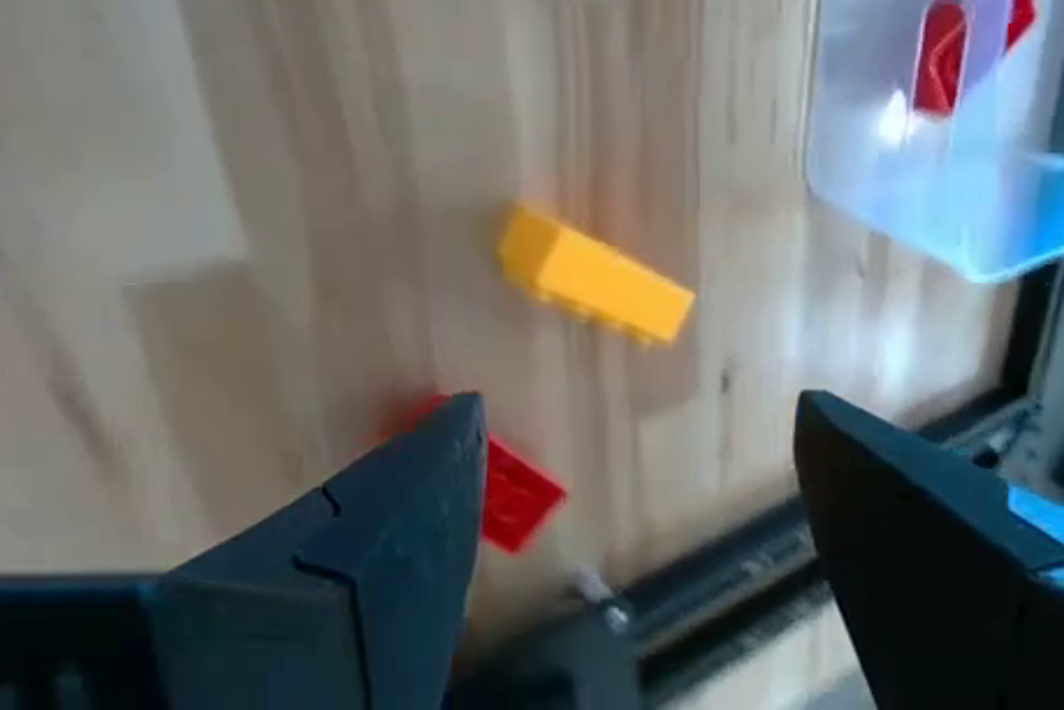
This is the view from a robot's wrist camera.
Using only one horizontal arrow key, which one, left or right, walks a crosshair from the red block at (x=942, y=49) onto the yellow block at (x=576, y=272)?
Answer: Left
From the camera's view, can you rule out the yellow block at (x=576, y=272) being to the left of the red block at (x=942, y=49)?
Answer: No
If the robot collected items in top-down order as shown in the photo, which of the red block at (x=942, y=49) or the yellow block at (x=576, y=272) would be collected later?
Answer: The yellow block
